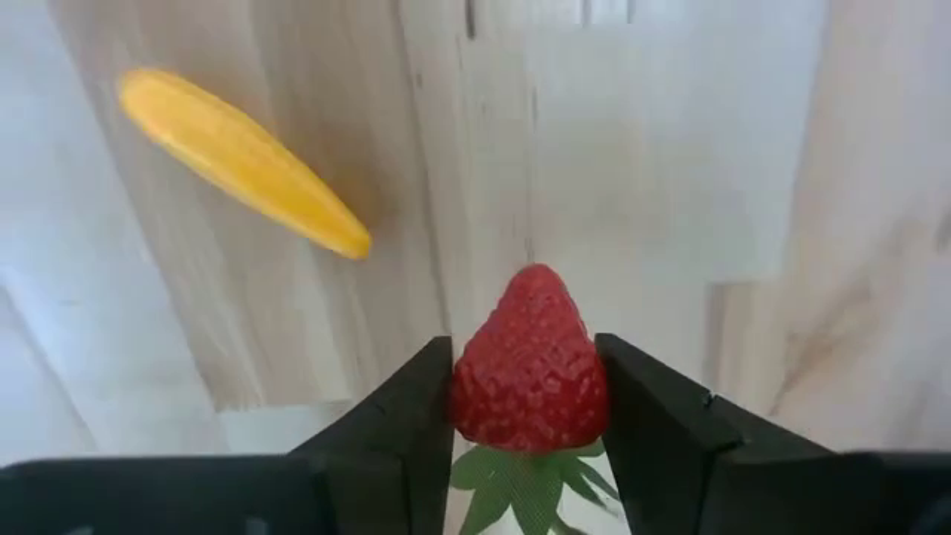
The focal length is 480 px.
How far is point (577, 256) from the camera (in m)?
0.13
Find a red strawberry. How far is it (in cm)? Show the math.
Pixel: (529, 384)
Opposite edges: (461, 358), (598, 358)
Span in the image = 598 − 461 = 137 px
True span ≈ 2.5 cm
Depth = focal length × true span ÷ span in the image = 480 × 2.5 ÷ 137 = 8.8 cm
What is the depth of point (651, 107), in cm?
11.9
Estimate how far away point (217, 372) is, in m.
0.15
